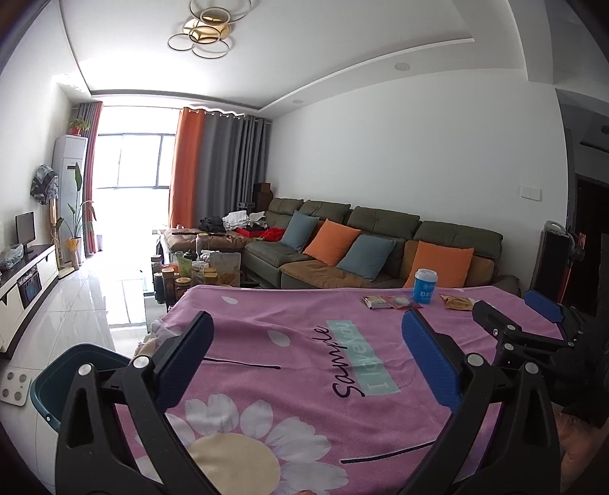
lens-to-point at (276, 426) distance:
0.17 meters.
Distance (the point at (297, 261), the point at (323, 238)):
0.35 meters.
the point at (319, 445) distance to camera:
0.15 meters.
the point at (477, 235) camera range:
1.42 meters.
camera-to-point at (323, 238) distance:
2.19 meters.
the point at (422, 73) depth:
1.68 meters.
